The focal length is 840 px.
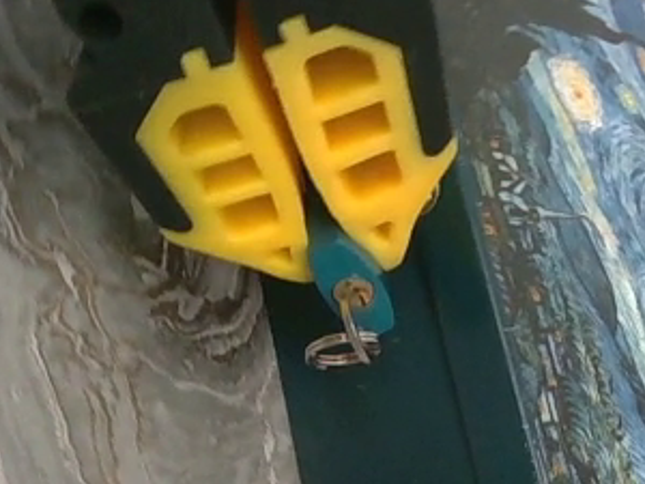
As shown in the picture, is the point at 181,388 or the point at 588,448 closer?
the point at 588,448

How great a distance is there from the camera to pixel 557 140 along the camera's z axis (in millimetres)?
213

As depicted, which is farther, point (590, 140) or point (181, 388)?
point (590, 140)

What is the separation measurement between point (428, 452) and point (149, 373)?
0.069 metres

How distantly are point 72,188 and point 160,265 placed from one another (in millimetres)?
28

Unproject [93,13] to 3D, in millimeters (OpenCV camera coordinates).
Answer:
(-32, -31, 121)

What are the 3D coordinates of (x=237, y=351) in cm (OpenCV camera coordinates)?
(-2.2, 2.9, 21.7)

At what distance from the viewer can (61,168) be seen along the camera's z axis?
0.205 meters

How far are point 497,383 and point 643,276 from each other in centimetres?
7.1

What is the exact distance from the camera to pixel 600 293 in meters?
0.198

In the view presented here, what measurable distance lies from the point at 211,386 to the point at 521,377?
7.9cm

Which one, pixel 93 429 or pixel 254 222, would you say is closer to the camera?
pixel 254 222

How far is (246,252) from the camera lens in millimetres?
161

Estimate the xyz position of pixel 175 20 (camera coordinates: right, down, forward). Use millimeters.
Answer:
(-20, -30, 121)

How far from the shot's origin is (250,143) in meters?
0.139

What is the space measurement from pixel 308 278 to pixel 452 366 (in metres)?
0.036

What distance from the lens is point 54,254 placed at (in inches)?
7.66

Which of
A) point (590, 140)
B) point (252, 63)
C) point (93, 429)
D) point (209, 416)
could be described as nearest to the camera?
point (252, 63)

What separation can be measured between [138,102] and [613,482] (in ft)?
0.402

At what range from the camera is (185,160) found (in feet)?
0.457

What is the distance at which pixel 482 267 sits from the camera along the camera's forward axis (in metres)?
0.173

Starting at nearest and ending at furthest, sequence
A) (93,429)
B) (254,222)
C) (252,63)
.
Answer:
1. (252,63)
2. (254,222)
3. (93,429)

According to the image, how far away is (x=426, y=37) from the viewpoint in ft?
0.420
